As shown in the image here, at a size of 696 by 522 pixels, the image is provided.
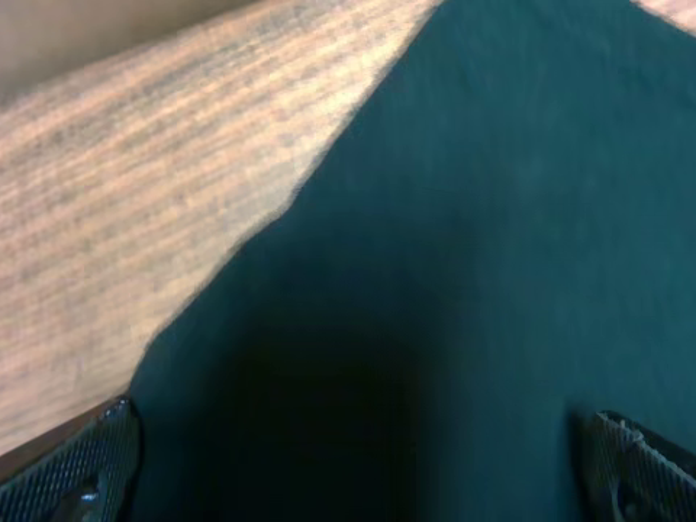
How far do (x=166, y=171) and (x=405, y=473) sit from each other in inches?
3.97

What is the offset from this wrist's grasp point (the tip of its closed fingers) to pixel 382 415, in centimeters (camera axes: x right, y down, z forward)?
(0.6, 0.3, 1.7)

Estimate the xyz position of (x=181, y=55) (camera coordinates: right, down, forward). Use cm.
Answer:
(-4.9, -6.0, 14.0)

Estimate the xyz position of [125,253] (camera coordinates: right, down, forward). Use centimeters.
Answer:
(-6.0, -0.2, 12.9)

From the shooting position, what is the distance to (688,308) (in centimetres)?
11.1

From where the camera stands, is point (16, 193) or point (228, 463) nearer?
point (228, 463)

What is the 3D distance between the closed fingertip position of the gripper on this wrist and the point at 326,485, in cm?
2.5

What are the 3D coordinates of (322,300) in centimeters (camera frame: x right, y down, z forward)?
(-0.6, 1.0, 12.0)

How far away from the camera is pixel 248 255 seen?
0.125m

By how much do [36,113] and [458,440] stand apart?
0.485ft

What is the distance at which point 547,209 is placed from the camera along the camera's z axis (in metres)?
0.119

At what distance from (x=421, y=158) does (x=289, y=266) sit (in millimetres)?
45

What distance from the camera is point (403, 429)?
4.37 inches

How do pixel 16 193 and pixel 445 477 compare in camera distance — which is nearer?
pixel 445 477

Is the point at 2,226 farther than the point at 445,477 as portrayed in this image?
Yes

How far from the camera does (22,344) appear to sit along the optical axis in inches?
4.98

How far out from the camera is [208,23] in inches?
5.54

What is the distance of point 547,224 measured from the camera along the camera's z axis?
119 millimetres

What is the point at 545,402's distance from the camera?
0.358 ft

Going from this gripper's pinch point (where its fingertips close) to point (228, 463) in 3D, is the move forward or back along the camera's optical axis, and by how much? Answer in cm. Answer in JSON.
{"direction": "forward", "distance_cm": 1.8}

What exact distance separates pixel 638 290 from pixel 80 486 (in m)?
0.125

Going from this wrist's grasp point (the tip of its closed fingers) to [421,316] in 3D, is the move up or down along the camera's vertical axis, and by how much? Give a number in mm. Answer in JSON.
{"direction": "up", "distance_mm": 20}

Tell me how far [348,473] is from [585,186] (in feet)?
0.305

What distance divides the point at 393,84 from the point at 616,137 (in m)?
0.061

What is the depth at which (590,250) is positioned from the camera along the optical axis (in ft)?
0.381
